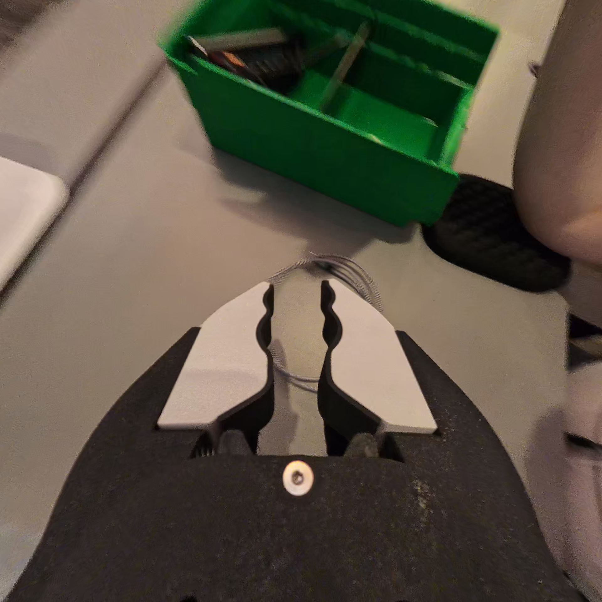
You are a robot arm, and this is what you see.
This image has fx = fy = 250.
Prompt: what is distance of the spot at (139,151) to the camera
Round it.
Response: 31 centimetres

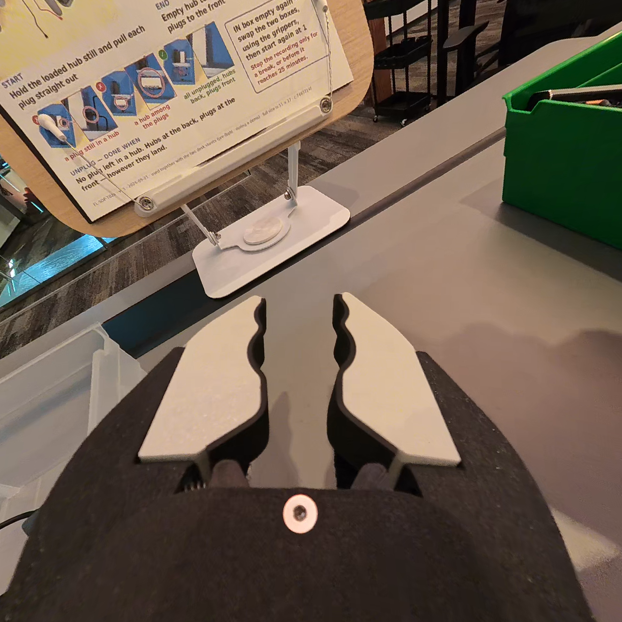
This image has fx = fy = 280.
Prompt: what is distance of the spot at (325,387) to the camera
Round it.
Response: 24 centimetres

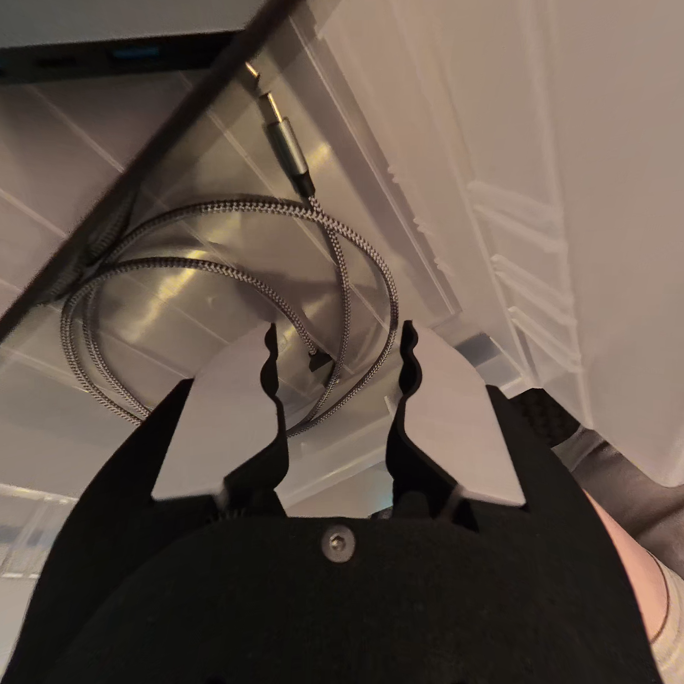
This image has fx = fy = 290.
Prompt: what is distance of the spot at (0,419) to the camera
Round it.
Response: 15 centimetres

